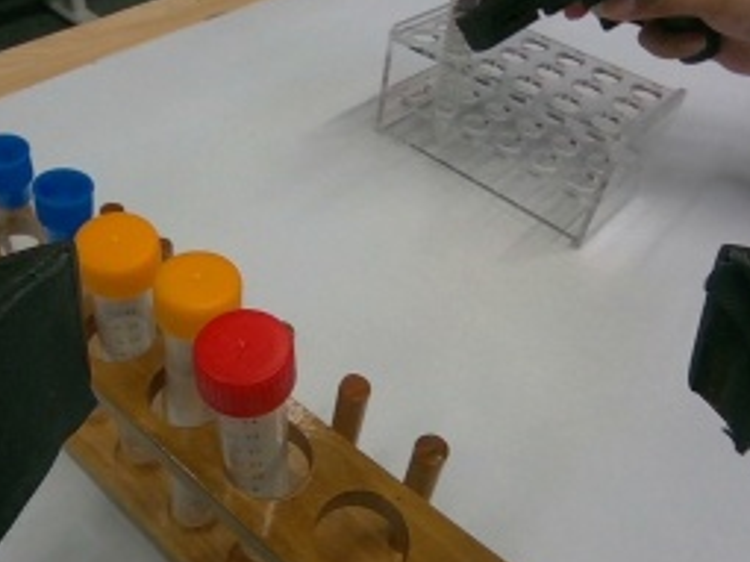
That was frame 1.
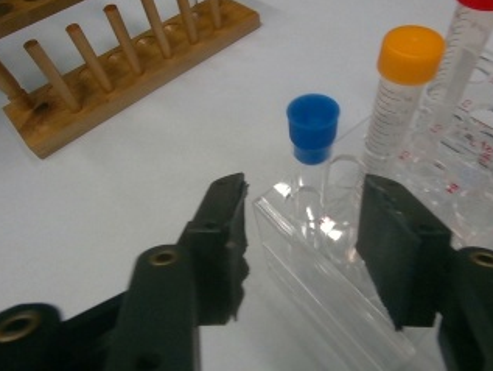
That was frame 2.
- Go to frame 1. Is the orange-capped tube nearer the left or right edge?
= left
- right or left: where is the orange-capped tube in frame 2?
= right
